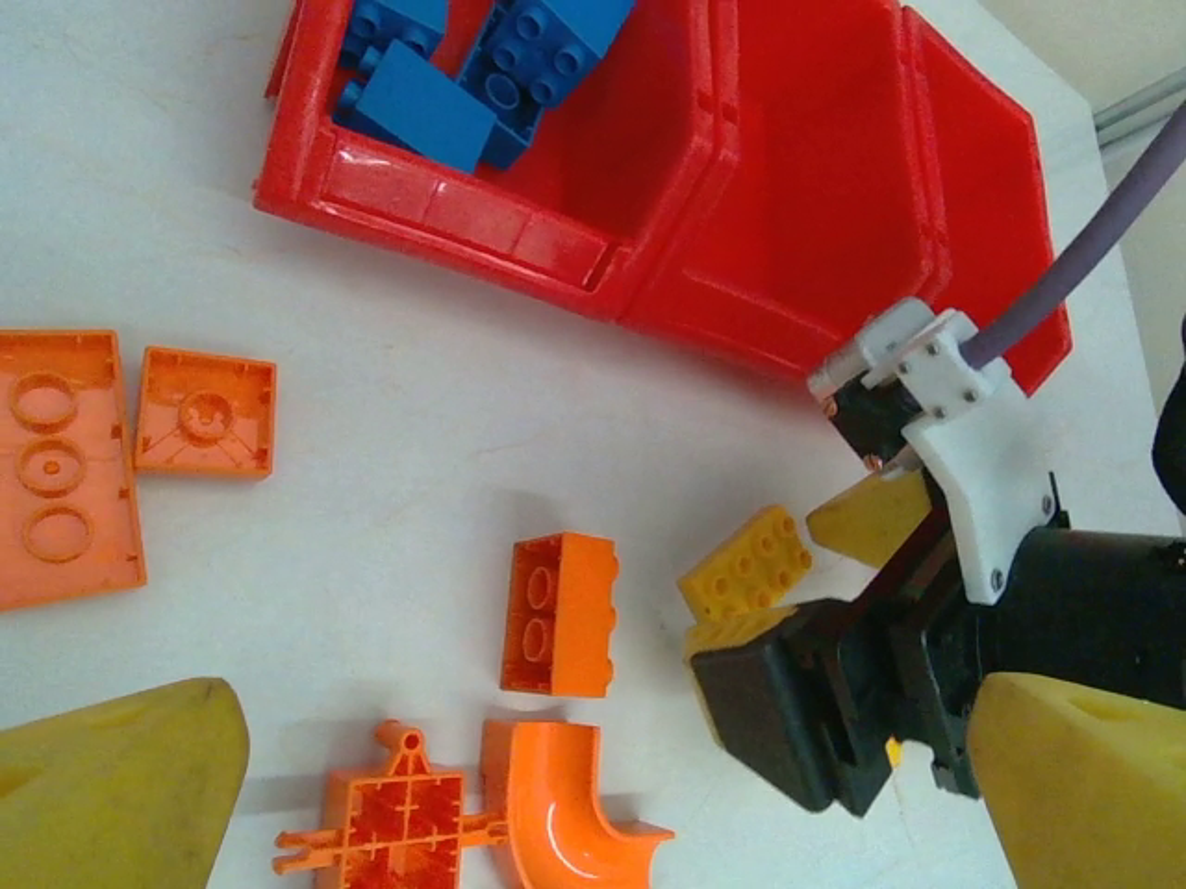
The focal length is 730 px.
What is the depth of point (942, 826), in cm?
34.2
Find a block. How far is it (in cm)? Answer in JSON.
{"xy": [558, 613], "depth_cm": 21.4}
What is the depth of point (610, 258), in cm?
23.9
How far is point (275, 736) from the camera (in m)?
0.192
